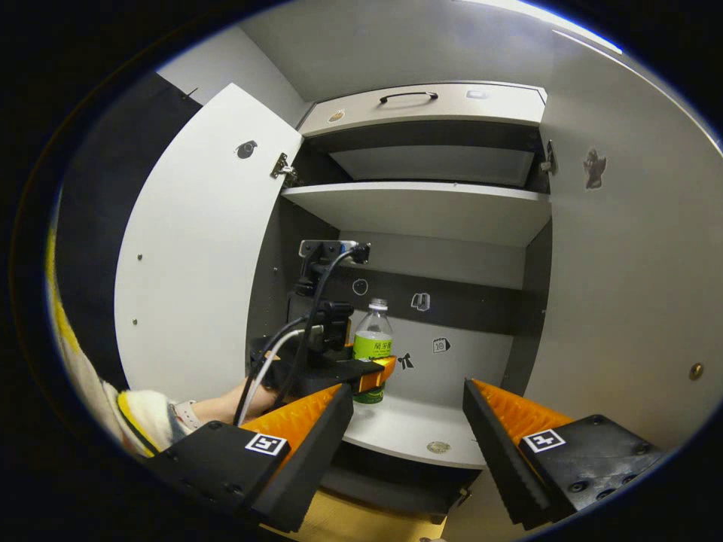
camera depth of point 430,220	442 mm
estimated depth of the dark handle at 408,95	356 mm
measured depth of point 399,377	514 mm
